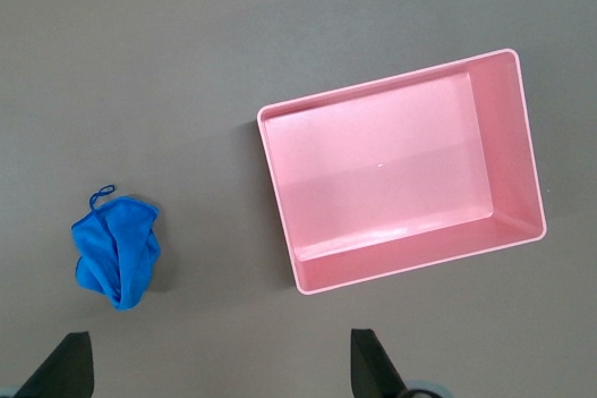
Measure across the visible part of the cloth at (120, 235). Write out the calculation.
Real span ≈ 13.6 cm
Opposite edges: (92, 289), (139, 201)
Span in pixels = √((139 − 92)² + (289 − 201)²) = 100 px
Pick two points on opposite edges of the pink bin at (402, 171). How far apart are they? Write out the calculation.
Real span ≈ 32.9 cm
Opposite edges: (278, 202), (530, 142)
Span in pixels = √((530 − 278)² + (202 − 142)²) = 259 px
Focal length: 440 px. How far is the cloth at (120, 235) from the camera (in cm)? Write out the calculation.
Depth = focal length × real span ÷ span in pixels = 440 × 13.6 ÷ 100 = 59.8 cm
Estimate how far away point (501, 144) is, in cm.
57.9
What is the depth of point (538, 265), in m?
0.644
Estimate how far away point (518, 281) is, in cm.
64.7
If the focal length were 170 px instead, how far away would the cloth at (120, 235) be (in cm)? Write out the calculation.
Depth = focal length × real span ÷ span in pixels = 170 × 13.6 ÷ 100 = 23.1 cm
